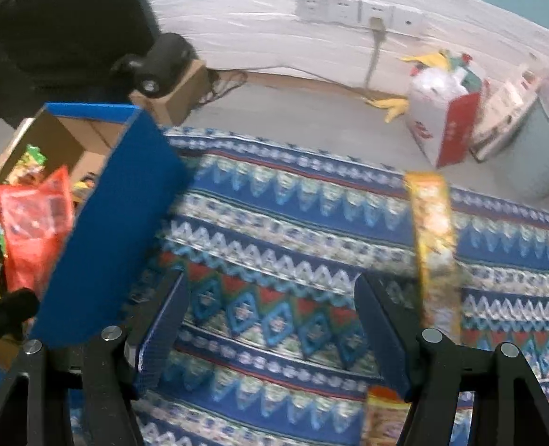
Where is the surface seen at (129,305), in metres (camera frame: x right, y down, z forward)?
(-0.148, 0.087, 0.266)

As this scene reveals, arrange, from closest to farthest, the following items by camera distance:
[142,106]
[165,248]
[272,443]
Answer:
1. [272,443]
2. [165,248]
3. [142,106]

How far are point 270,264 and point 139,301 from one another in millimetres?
138

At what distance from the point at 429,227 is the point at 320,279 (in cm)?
11.4

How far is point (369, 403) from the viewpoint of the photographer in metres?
0.215

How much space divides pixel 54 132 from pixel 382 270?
460mm

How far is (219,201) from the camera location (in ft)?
0.976

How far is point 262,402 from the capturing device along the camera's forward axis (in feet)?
0.757

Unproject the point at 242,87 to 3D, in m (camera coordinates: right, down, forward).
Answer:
(-0.110, -0.457, 0.910)

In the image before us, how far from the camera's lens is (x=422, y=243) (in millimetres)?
236

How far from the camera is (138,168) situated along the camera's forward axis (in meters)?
0.243

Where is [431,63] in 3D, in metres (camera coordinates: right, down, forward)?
(0.368, -0.364, 0.532)

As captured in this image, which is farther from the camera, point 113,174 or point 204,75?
point 204,75

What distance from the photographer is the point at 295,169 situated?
301mm

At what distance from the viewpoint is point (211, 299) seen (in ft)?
0.868

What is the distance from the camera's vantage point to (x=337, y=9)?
1.941ft

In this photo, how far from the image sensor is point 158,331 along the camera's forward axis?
8.2cm

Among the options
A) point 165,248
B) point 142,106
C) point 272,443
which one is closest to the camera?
point 272,443

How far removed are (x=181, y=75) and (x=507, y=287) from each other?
96.9 centimetres

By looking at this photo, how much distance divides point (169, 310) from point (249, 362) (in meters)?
0.182

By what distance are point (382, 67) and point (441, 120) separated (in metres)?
0.284

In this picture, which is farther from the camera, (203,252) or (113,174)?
(203,252)

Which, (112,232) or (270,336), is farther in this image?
(270,336)
